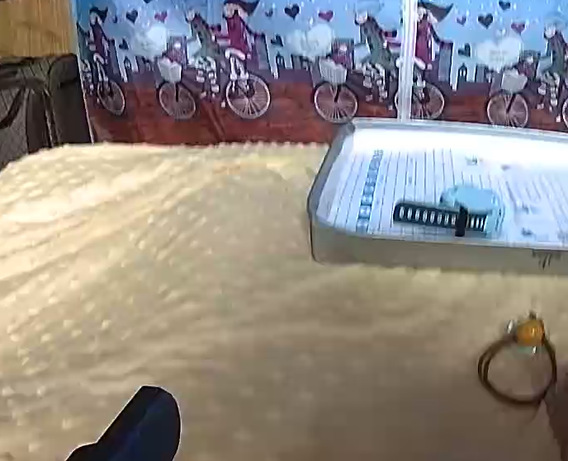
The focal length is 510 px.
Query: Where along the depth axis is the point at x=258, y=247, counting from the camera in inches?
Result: 15
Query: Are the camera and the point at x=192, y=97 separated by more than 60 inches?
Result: No.
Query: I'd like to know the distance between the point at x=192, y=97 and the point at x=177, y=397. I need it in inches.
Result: 38
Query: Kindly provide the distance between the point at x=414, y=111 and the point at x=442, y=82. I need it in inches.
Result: 4
